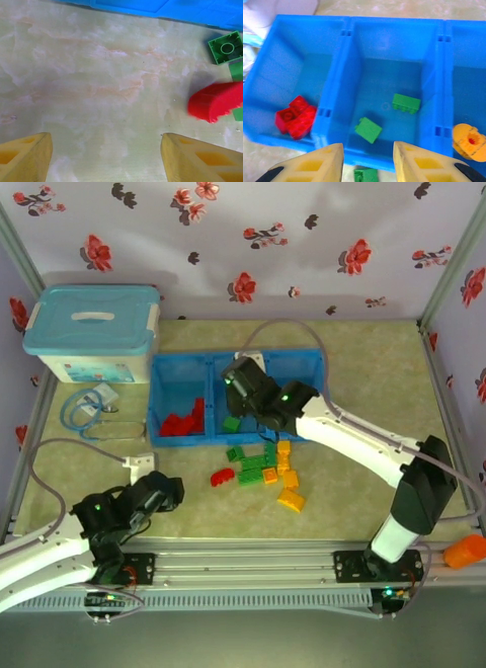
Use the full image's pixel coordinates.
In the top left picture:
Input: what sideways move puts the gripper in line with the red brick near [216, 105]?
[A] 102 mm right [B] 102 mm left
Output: [A] 102 mm right
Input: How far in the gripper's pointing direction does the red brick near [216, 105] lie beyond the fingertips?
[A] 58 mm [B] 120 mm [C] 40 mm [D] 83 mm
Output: [A] 58 mm
